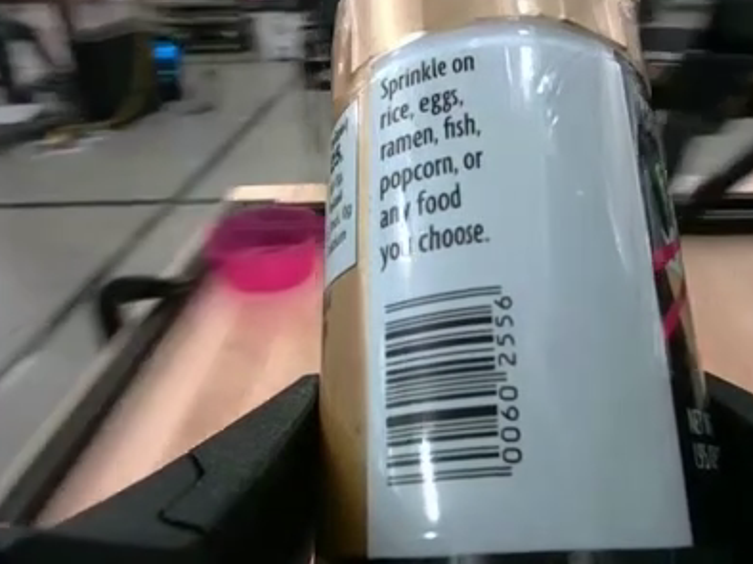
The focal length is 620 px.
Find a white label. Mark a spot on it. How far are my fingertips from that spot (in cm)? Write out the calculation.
Where the fingertips would meet: at (500, 399), depth ≈ 11.0 cm
White label: at (524, 446), depth ≈ 7.2 cm
Forward = object depth - fingertip depth = 7.2 - 11.0 = -3.8 cm
Right of the fingertips ≈ -0.1 cm
Down from the fingertips ≈ -0.1 cm
Total distance = √(forward² + right² + down²) = √((-3.8)² + (-0.1)² + (-0.1)²) = 3.8 cm
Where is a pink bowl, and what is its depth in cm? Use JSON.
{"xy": [249, 257], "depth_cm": 57.9}
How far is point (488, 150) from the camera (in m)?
0.084
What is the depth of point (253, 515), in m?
0.070
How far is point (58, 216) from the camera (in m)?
2.786
